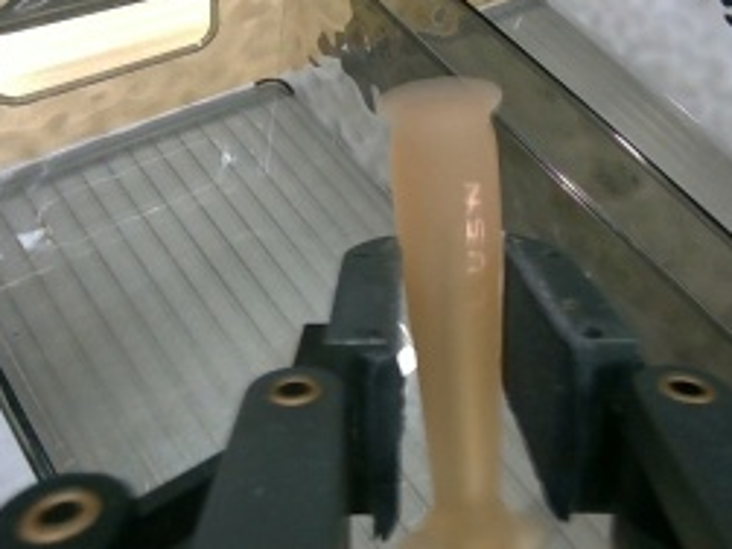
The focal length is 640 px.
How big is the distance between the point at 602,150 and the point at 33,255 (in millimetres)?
199

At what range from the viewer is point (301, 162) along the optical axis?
27.3cm

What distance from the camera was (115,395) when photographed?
0.674ft

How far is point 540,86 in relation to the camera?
217 millimetres

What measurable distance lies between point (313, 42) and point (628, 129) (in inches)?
6.72

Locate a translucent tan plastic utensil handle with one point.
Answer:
(453, 290)

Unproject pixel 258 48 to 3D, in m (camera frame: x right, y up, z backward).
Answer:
(-0.048, 0.100, -0.279)

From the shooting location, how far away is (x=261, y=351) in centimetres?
22.2

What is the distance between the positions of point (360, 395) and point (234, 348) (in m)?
0.152

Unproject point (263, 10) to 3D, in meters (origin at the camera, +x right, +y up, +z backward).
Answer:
(-0.043, 0.111, -0.264)

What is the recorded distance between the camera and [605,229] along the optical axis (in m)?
0.184

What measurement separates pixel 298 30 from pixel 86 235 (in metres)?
0.125

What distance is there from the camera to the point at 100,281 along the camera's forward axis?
0.225m

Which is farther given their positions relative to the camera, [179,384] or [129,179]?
[129,179]

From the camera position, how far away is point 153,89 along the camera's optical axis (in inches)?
10.22

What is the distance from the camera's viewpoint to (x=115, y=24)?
22.9 centimetres

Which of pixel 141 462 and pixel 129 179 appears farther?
pixel 129 179

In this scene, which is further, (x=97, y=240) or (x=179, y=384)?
(x=97, y=240)
